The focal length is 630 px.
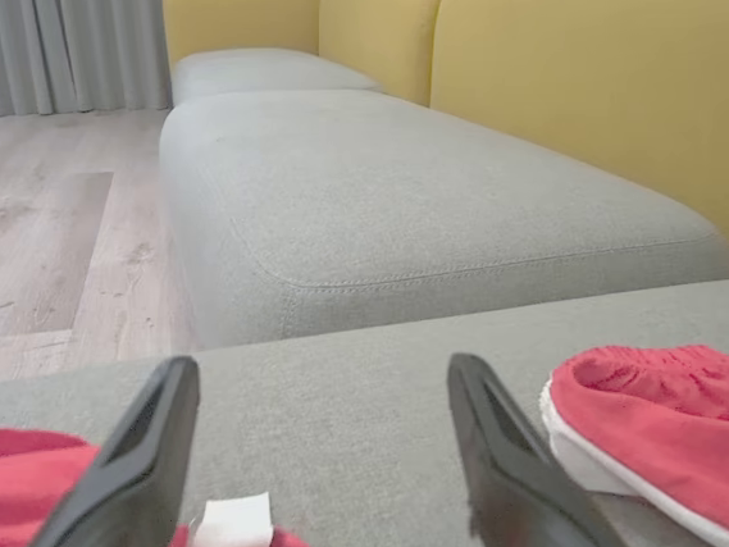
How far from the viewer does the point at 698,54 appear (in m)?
0.824

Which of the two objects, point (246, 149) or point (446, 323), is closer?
point (446, 323)

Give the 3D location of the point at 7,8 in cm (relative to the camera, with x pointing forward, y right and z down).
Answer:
(305.3, -176.5, -131.5)

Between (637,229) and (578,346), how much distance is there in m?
0.374

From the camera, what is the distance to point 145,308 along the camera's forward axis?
1.223 metres

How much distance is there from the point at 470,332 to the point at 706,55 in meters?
0.623

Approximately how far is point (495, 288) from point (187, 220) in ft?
1.674

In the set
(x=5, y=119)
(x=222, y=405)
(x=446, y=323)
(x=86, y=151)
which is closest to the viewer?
(x=222, y=405)

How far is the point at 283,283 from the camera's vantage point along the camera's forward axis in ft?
1.910

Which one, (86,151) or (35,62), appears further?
(35,62)

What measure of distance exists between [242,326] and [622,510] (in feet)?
1.431

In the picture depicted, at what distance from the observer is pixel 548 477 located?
7.8 cm

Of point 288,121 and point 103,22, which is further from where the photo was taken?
point 103,22

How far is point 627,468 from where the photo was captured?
9.12 inches

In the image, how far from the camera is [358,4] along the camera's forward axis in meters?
2.116

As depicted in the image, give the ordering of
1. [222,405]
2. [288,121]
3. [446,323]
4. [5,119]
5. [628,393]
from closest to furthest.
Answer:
[628,393]
[222,405]
[446,323]
[288,121]
[5,119]

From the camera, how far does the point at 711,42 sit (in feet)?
2.645

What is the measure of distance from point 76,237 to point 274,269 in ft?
3.900

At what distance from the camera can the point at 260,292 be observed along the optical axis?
598mm

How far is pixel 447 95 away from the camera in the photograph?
5.113ft

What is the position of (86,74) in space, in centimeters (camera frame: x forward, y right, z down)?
(327.7, -146.1, -104.5)

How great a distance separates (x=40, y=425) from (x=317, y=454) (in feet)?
0.477

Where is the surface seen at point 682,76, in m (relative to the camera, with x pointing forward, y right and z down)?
(0.852, 0.408, -0.253)
